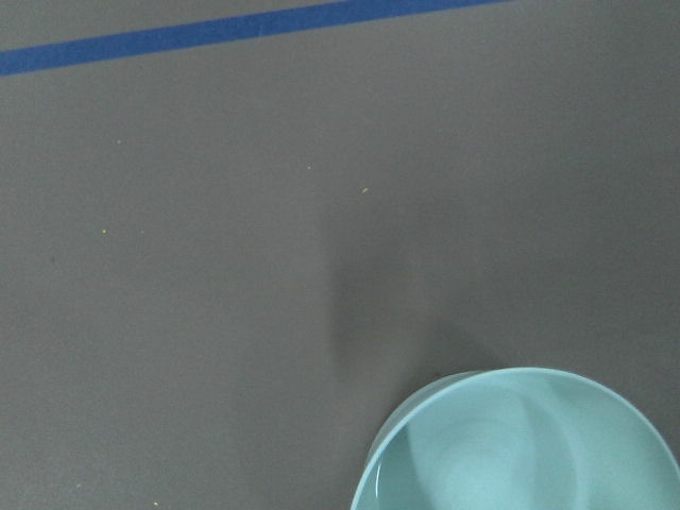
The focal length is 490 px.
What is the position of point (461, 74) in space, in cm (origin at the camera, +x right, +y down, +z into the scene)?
(5.3, -8.0, 21.5)

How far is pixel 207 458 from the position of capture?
209 mm

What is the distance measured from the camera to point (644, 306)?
22.1 centimetres

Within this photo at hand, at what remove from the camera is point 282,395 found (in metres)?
0.211

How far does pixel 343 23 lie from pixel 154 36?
80 millimetres

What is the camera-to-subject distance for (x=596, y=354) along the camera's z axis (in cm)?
22.0

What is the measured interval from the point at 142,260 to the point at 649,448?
0.211 m

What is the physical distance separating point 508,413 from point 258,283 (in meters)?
0.122

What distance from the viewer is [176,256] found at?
0.208 metres

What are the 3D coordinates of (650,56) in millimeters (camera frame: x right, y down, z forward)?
(140, -90, 220)

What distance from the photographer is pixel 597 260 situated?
0.720 ft

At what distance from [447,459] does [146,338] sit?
0.139 m

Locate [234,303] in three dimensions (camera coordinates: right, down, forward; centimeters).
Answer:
(-4.5, 2.0, 21.0)

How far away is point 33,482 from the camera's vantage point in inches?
8.07

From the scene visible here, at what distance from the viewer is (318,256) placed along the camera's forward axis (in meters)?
0.212

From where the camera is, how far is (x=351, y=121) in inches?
8.36

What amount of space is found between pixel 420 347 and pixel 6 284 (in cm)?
17.6

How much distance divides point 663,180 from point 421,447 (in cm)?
16.1
